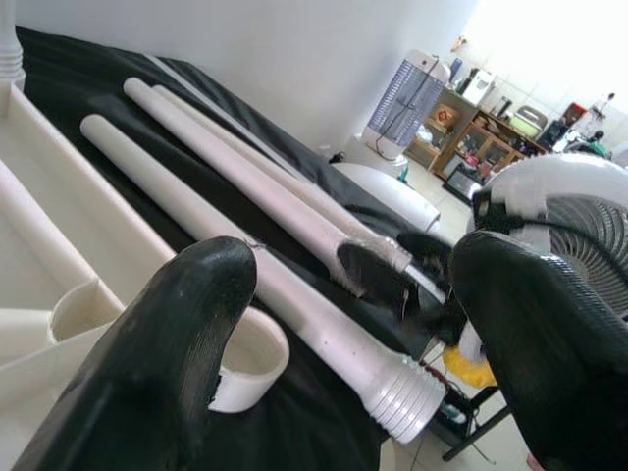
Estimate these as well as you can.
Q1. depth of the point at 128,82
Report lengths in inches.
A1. about 20.0 in

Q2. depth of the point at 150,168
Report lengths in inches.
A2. about 14.2 in

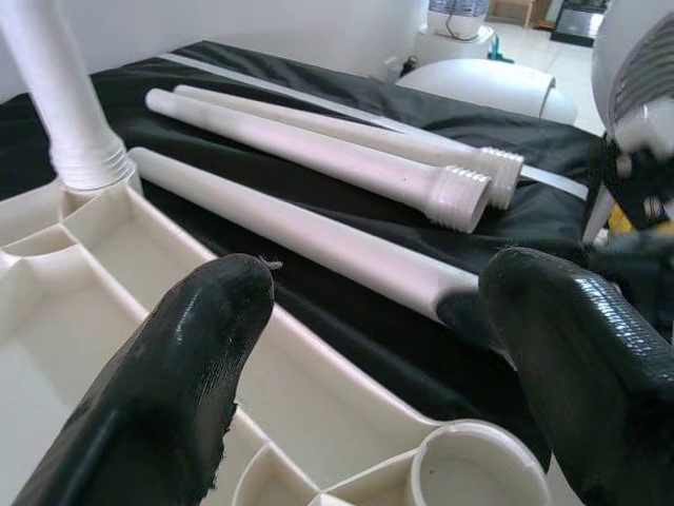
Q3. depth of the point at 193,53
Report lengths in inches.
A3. about 25.9 in

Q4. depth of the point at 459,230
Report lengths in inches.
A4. about 12.6 in

